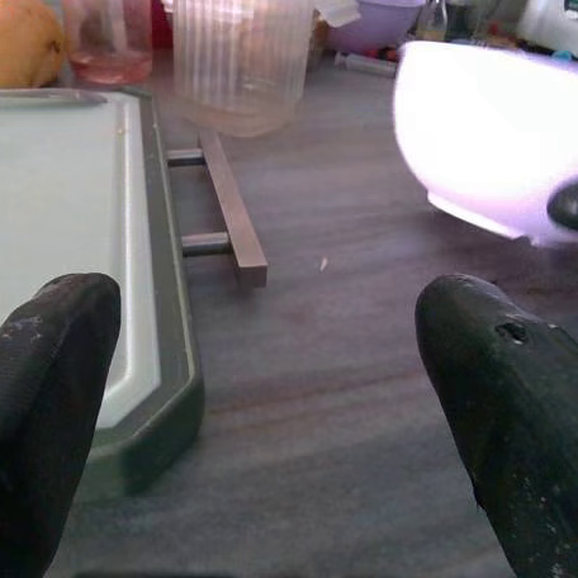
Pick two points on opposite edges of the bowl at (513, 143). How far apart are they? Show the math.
Physical span ≈ 6.5 cm
Edges: (498, 233), (528, 55)
Apparent span = √((528 - 498)² + (233 - 55)²) = 181 px
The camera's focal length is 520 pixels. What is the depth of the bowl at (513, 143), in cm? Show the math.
Distance from the camera = focal length · physical span / apparent span = 520 · 6.5 / 181 = 18.7 cm
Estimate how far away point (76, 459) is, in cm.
7.7
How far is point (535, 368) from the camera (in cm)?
6.6
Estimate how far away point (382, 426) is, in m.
0.146
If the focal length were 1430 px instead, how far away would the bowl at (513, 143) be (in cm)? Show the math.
Distance from the camera = focal length · physical span / apparent span = 1430 · 6.5 / 181 = 51.4 cm
